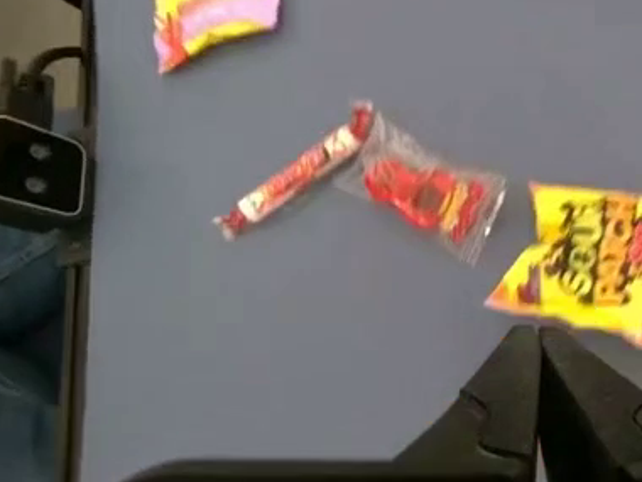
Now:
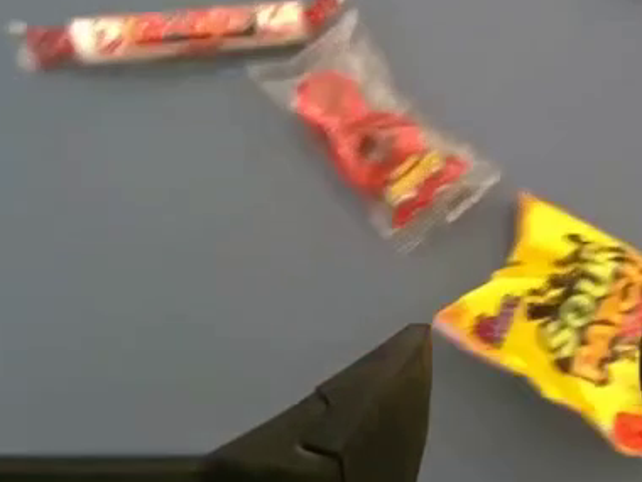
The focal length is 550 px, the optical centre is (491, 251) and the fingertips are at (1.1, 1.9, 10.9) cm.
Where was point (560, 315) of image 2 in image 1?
[570, 266]
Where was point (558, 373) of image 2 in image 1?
[585, 306]
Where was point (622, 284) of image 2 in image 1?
[612, 225]
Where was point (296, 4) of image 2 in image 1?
[345, 127]
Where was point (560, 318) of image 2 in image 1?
[571, 268]
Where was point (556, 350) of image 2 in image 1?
[577, 291]
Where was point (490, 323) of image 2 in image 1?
[527, 289]
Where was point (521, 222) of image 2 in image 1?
[535, 207]
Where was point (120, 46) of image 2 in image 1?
[266, 204]
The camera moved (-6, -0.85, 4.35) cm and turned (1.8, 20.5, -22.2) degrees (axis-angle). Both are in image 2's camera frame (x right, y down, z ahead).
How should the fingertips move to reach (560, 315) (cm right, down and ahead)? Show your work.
Match in image 1: (570, 266)
Lens distortion: small
Corrected for the turn = (570, 266) rotated by (-1.8, -20.5, 22.2) degrees = (360, 274)
Disparity in x = 360 - 560 = -200 px
Pixels from centre = 360 - 491 = -131 px
Depth = (focal length × move right - pixels from centre × move ahead) / disparity = (550 × (-6) - (-131) × 4.35) / (-200) = (-3300 - (-569.85)) / (-200) = -2730.15 / (-200) = 13.7 cm
Right of the camera = (x - centre x) × depth / focal length = (560 - 491) × 13.7 / 550 = 1.7 cm
Down from the camera = (y - centre y) × depth / focal length = (315 - 251) × 13.7 / 550 = 1.6 cm
Offset = (right, down, depth) - fingertips = (1.7, 1.6, 13.7) - (1.1, 1.9, 10.9) = (0.6, -0.3, 2.8) cm
Between the fingers? no
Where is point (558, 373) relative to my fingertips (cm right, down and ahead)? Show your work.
Match in image 1: (585, 306)
Lens distortion: small
Corrected for the turn = (585, 306) rotated by (-1.8, -20.5, 22.2) degrees = (359, 317)
Disparity in x = 359 - 558 = -199 px
Pixels from centre = 359 - 491 = -132 px
Depth = (focal length × move right - pixels from centre × move ahead) / disparity = (550 × (-6) - (-132) × 4.35) / (-199) = (-3300 - (-574.2)) / (-199) = -2725.8 / (-199) = 13.7 cm
Right of the camera = (x - centre x) × depth / focal length = (558 - 491) × 13.7 / 550 = 1.7 cm
Down from the camera = (y - centre y) × depth / focal length = (373 - 251) × 13.7 / 550 = 3.0 cm
Offset = (right, down, depth) - fingertips = (1.7, 3.0, 13.7) - (1.1, 1.9, 10.9) = (0.6, 1.1, 2.8) cm
Between the fingers? no
